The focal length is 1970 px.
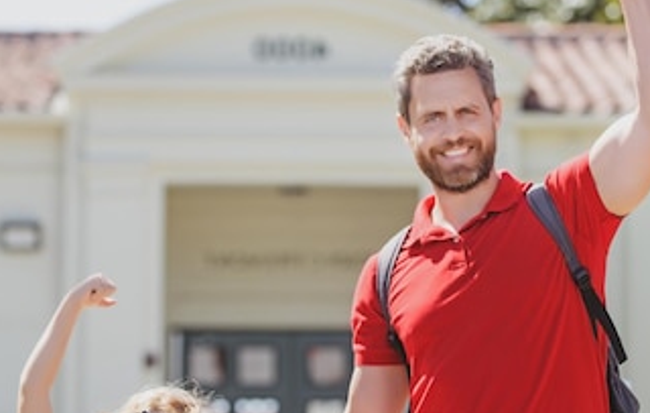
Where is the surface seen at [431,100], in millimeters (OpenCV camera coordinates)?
(254, -251, 4690)

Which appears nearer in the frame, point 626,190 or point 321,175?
point 626,190

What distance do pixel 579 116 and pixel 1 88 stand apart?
4.94 metres

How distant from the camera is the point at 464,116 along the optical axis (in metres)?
4.67

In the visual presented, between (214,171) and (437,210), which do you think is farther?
(214,171)

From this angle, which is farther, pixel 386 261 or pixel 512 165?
pixel 512 165

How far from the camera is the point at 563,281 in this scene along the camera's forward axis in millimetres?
4546

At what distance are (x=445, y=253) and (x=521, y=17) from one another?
27.8m

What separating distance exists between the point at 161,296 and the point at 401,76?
11.4 metres

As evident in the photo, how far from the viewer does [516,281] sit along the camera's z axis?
454cm

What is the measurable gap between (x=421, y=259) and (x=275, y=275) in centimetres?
1416

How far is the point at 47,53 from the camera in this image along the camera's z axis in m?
18.1

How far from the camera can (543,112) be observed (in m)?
16.2

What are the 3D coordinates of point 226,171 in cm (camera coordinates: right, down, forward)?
(-82, -29, 1637)

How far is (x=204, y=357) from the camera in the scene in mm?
18903

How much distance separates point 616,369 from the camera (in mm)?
4768

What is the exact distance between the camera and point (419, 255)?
4818mm

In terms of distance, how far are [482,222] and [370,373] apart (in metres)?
0.51

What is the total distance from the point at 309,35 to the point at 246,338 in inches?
147

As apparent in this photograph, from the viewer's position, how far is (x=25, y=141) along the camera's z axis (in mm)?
16567

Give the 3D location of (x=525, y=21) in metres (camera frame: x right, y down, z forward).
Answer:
(3.24, -2.99, 31.95)
